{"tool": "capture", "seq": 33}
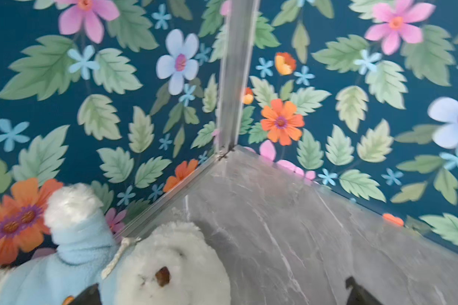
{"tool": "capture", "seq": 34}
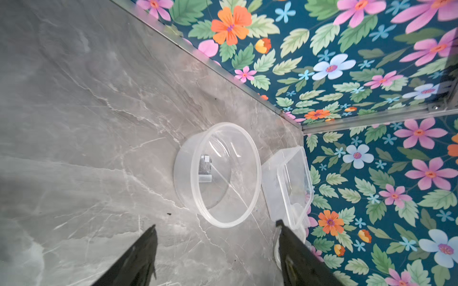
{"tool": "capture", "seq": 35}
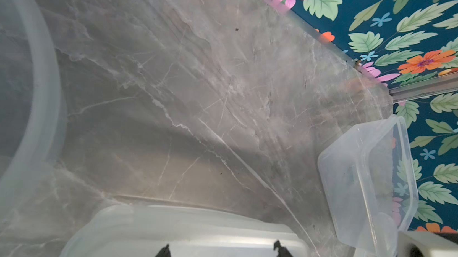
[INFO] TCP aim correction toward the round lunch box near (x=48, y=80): Left 5 in, up 3 in.
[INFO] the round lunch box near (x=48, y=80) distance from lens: 5 in.
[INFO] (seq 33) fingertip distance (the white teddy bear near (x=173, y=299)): 5 in.
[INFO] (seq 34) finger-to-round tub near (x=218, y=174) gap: 10 in.
